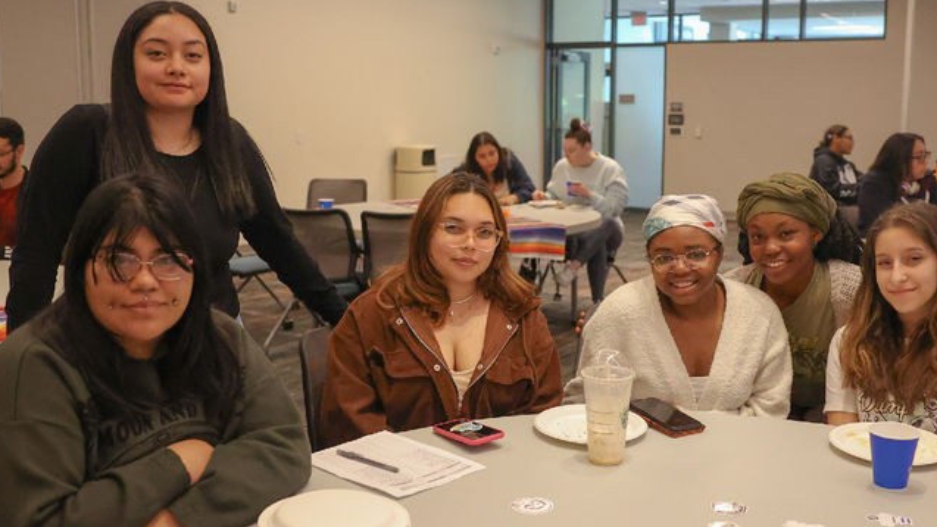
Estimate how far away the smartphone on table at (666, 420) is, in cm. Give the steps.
Edges: (632, 400), (697, 433)
Actual span ≈ 15.8 cm
Span in the image = √((697 − 632)² + (433 − 400)²) = 73 px
Focal length ≈ 910 px
Depth = focal length × actual span / span in the image = 910 × 15.8 / 73 = 197.0 cm
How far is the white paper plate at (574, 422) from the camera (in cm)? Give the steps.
Edges: (532, 425), (648, 425)
Actual span ≈ 24.8 cm
Span in the image = 648 − 532 = 116 px
Depth = focal length × actual span / span in the image = 910 × 24.8 / 116 = 194.6 cm
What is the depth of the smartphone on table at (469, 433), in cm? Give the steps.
Edges: (433, 430), (504, 433)
Actual span ≈ 14.9 cm
Span in the image = √((504 − 433)² + (433 − 430)²) = 71 px
Depth = focal length × actual span / span in the image = 910 × 14.9 / 71 = 191.0 cm
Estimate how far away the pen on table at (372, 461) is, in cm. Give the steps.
Edges: (336, 450), (399, 471)
Actual span ≈ 13.0 cm
Span in the image = √((399 − 336)² + (471 − 450)²) = 66 px
Depth = focal length × actual span / span in the image = 910 × 13.0 / 66 = 179.2 cm
